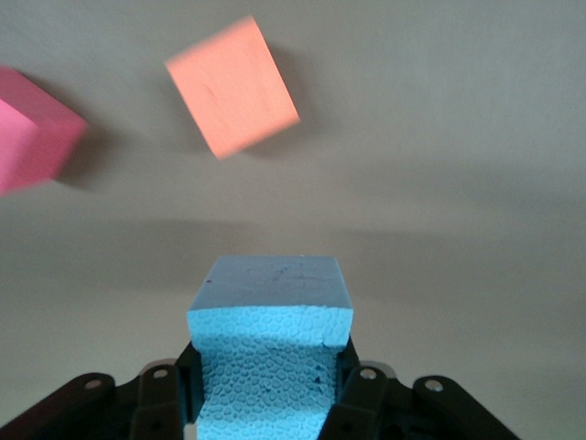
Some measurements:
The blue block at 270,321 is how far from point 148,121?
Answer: about 21 centimeters
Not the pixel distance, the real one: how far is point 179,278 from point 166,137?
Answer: about 12 centimeters
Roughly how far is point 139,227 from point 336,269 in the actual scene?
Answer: about 21 centimeters
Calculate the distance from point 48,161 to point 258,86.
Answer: about 17 centimeters
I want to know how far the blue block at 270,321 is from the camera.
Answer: about 13 centimeters
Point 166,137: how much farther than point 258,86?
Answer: about 7 centimeters
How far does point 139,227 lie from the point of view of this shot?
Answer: about 30 centimeters
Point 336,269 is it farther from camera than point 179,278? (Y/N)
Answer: N
